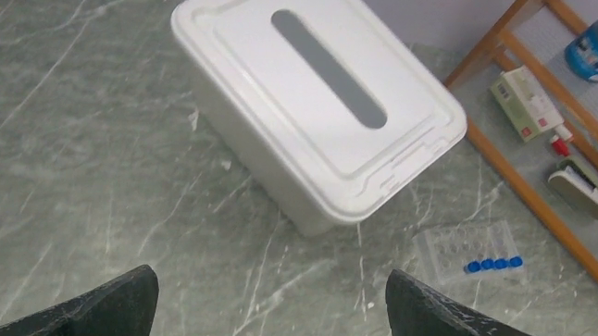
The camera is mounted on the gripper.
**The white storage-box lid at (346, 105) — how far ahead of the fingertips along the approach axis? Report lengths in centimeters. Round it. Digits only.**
27

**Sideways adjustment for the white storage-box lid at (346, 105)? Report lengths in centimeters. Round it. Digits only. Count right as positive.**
6

